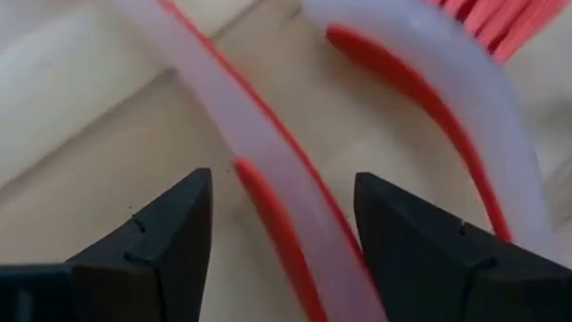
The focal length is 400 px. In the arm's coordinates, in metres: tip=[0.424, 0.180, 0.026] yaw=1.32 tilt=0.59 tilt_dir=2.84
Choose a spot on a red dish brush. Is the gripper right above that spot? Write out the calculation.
Red dish brush: pixel (422, 33)
Spot straight below the gripper: (286, 189)
Gap right in the picture ≈ 0.036 m
Gap up in the picture ≈ 0.041 m
Picture right, in the arm's axes = (cos(yaw), sin(yaw)) = (cos(1.32), sin(1.32)) = (0.248, 0.969)
Picture up, in the arm's axes = (-sin(yaw), cos(yaw)) = (-0.969, 0.248)
Move = gap right · picture right + gap up · picture up = 0.036 · (0.248, 0.969) + 0.041 · (-0.969, 0.248) = (-0.031, 0.045) m
Goal = tip + move = (0.424, 0.180) + (-0.031, 0.045) = (0.393, 0.225) m
Distance to move = √((-0.031)² + 0.045²) = 0.055 m
Lined up (within 0.02 m)? 0.055 ≥ 0.02, so no
